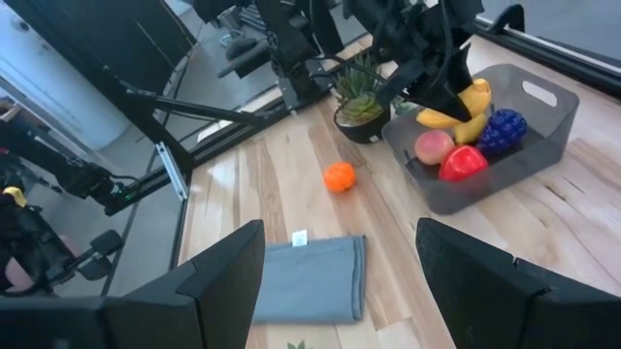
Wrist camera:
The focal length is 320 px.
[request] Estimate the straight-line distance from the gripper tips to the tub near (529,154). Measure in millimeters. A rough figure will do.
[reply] 352 mm
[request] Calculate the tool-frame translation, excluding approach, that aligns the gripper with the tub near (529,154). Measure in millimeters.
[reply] right by 240 mm, down by 48 mm
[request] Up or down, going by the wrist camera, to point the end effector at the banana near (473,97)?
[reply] up
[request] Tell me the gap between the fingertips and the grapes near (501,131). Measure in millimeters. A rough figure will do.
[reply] 384 mm
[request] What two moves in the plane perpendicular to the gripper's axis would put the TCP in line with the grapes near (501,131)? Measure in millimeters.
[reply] right by 233 mm, down by 32 mm
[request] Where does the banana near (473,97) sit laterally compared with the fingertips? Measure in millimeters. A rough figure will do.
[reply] right by 177 mm
